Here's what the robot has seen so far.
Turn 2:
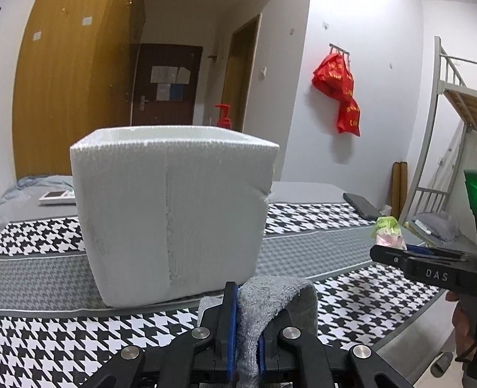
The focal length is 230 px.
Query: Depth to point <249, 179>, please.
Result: about 0.20 metres
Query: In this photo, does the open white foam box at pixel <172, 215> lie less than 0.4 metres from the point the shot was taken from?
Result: yes
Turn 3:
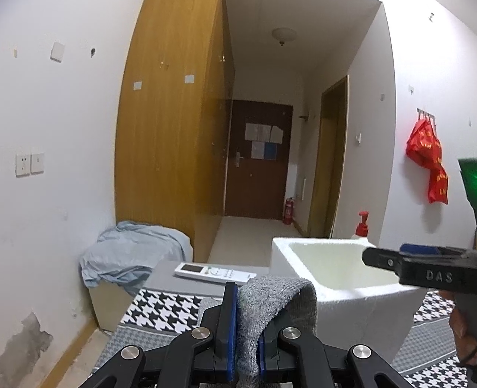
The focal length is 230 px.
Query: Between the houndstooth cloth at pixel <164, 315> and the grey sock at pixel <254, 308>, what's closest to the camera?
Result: the grey sock
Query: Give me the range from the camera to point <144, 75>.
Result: about 1.32 metres
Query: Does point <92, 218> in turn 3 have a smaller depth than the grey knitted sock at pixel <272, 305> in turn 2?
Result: no
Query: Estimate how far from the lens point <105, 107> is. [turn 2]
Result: about 1.53 metres
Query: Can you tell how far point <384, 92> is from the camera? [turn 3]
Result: about 1.34 metres
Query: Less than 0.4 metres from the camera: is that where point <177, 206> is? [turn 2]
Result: yes
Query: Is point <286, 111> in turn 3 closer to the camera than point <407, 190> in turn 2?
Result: no
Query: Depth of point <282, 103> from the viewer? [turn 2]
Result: about 1.55 metres
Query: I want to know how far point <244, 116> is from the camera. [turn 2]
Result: about 2.18 metres
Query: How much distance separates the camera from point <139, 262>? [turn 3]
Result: about 1.02 metres
